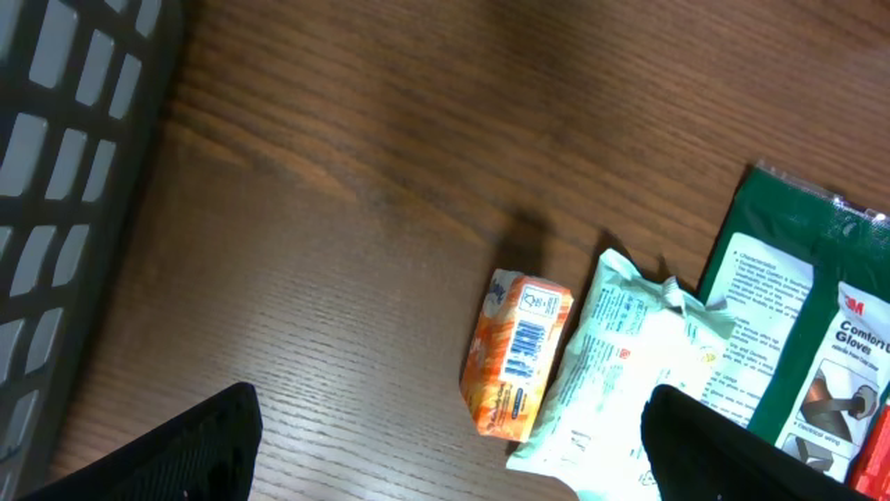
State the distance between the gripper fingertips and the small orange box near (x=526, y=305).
About 11.4 cm.
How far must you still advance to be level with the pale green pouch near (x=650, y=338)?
Looks like 11.9 cm.
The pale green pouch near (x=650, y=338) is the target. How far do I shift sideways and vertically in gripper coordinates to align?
You'd move 10.5 cm to the right and 7.2 cm down.
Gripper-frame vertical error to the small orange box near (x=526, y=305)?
You'd move 3.9 cm down.
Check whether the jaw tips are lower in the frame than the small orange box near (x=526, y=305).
Yes.
